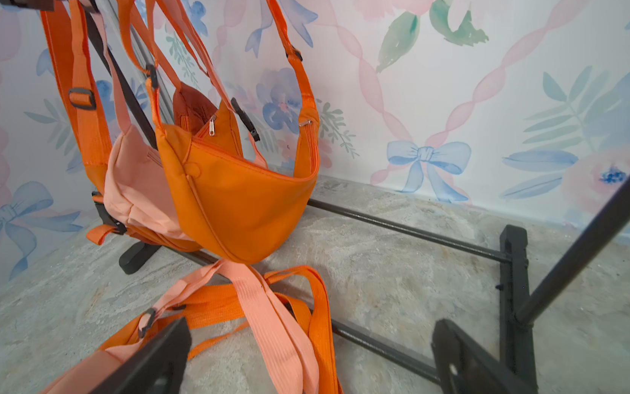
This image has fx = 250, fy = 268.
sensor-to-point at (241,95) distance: 23.0 inches
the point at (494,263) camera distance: 15.2 inches
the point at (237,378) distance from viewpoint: 12.4 inches
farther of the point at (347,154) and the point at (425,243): The point at (347,154)
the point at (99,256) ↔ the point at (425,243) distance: 23.6 inches
